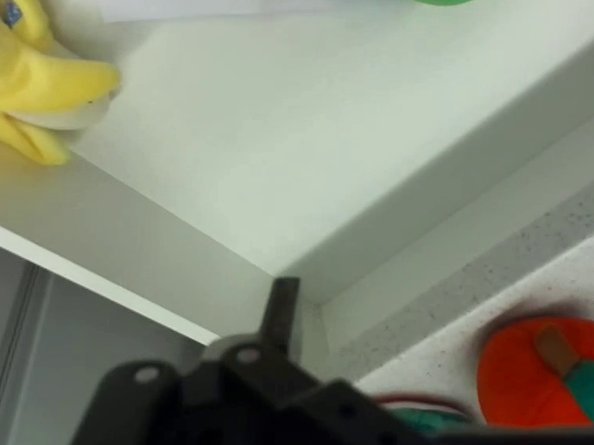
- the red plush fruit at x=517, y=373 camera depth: 27.8 centimetres
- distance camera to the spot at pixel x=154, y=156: 40.2 centimetres
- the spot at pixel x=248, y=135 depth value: 39.6 centimetres
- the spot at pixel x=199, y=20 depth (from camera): 34.4 centimetres
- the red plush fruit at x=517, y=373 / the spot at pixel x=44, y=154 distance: 29.9 centimetres
